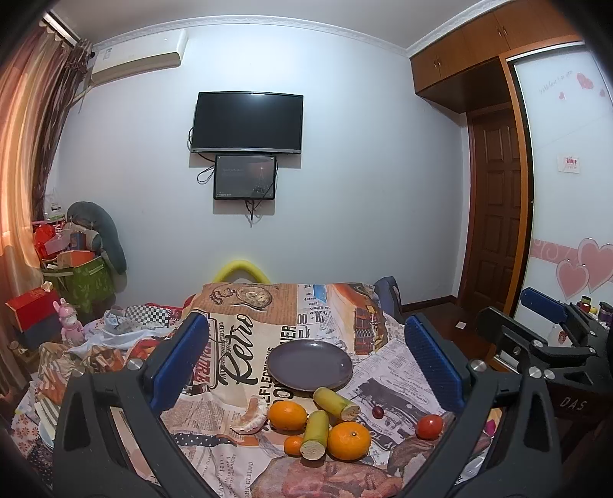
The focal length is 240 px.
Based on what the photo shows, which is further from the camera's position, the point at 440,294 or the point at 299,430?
the point at 440,294

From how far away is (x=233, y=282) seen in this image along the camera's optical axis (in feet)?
5.055

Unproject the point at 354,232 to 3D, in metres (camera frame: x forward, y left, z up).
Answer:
(1.734, -0.349, 0.108)

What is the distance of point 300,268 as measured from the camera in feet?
5.496

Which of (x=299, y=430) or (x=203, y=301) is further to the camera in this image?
(x=203, y=301)

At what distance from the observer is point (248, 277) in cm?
156.2

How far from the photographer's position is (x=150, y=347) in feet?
1.357

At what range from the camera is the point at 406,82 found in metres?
1.620

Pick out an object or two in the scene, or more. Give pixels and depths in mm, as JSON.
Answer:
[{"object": "red tomato", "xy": [429, 426], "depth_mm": 268}, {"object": "small dark fruit", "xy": [377, 412], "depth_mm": 341}, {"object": "empty grey plate", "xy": [309, 365], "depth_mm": 496}, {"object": "TV", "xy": [247, 123], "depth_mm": 1336}]

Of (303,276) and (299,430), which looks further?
(303,276)

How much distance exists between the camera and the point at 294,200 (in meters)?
1.575

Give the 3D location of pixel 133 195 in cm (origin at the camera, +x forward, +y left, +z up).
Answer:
(126.9, 119.0, 35.1)

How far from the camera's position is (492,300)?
165.3cm

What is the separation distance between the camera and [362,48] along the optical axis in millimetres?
1465

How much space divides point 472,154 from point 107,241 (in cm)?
314.2

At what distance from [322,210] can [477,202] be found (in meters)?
1.558

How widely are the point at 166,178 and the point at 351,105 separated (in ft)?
4.712

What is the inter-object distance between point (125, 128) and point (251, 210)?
3.865 ft
